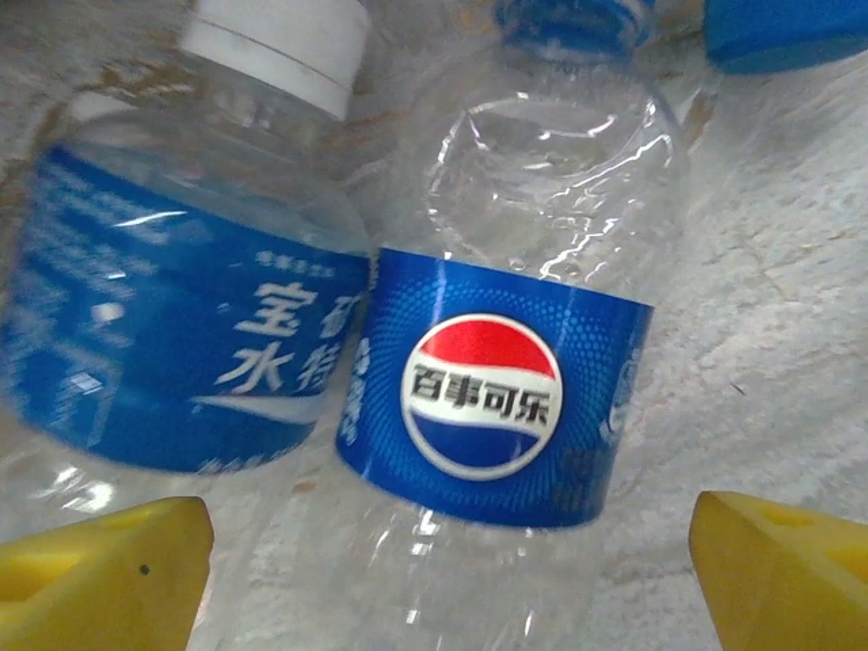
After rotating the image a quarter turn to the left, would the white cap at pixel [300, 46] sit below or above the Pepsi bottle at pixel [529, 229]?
below

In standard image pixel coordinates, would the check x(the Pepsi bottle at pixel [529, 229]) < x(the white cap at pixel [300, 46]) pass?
no

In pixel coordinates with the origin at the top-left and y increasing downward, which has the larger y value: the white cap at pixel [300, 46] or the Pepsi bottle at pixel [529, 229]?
the Pepsi bottle

